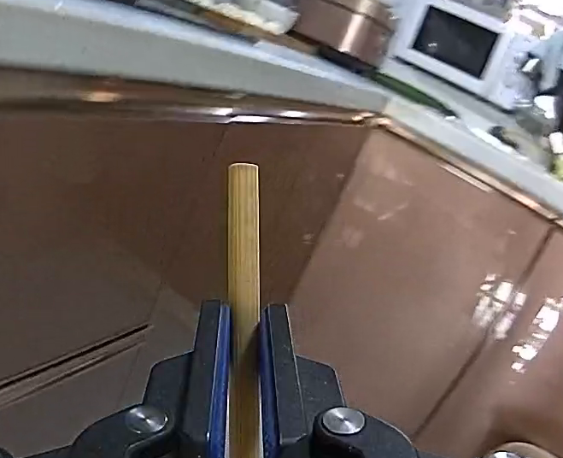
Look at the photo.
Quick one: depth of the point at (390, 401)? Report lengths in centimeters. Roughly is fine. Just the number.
121
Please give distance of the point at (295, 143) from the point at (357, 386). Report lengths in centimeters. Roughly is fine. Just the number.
70
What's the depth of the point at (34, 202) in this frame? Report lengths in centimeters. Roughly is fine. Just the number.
40
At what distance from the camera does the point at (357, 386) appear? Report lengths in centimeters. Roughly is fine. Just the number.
124
